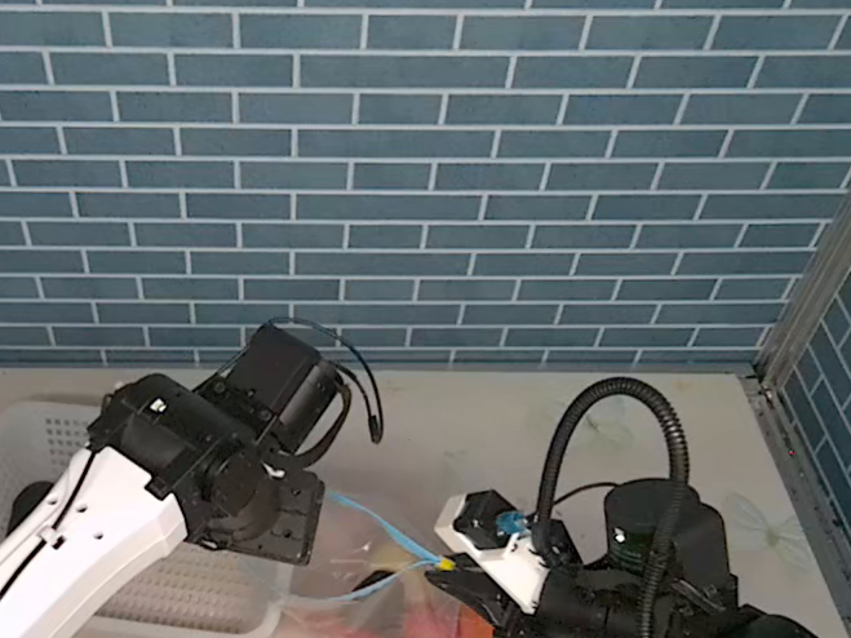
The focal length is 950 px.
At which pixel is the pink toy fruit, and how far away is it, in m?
(438, 627), 0.791 m
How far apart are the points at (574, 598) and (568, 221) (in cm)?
59.0
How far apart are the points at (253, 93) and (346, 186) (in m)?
0.148
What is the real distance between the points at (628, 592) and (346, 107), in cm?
61.3
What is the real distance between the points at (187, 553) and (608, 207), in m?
0.617
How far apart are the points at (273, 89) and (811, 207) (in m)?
0.630
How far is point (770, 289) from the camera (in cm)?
118.1
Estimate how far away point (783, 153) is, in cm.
102.9
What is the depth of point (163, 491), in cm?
49.9
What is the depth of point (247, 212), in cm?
109.0
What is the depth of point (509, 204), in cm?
107.5
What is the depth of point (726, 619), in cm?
59.4
